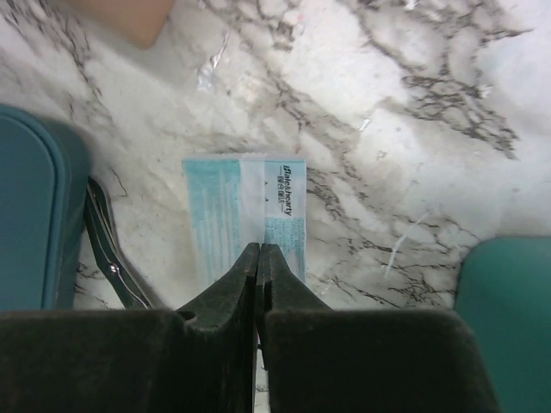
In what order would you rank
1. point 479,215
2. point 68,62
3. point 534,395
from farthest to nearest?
point 479,215, point 68,62, point 534,395

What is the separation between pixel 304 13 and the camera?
5.82 inches

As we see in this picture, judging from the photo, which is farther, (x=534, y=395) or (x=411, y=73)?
(x=411, y=73)

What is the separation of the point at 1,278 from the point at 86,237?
0.038m

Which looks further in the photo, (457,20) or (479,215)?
(479,215)

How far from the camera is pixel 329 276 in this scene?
0.180 m

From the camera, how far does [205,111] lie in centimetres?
15.6

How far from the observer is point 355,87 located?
15.6 cm

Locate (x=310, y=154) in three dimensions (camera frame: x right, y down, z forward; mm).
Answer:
(16, -26, 163)

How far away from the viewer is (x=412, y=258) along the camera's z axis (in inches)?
7.06

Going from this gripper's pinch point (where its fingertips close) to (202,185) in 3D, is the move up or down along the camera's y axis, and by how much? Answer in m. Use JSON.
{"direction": "up", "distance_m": 0.029}

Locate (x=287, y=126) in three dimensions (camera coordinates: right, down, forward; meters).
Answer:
(0.005, -0.039, 0.160)

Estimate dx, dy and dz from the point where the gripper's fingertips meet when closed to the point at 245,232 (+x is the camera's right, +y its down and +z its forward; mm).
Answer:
(-9, -6, 19)

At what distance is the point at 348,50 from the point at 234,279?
0.115 m

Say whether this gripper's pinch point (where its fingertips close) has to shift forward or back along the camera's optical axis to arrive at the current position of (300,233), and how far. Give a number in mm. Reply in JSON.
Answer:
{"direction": "forward", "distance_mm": 20}

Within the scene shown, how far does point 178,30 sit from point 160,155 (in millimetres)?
56

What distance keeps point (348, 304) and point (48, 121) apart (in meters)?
0.169

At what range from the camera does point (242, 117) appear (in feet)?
0.518

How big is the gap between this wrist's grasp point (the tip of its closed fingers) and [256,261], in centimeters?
2.9

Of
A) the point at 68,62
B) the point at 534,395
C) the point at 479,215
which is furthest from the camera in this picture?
the point at 479,215

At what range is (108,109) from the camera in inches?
6.08

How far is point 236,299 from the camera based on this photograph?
0.085 metres

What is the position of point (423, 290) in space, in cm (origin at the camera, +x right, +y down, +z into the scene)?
(8.0, 4.5, 18.4)

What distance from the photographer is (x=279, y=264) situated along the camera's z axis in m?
0.114

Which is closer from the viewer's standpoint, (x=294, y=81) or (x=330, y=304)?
(x=294, y=81)

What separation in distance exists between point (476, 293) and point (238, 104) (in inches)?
5.77
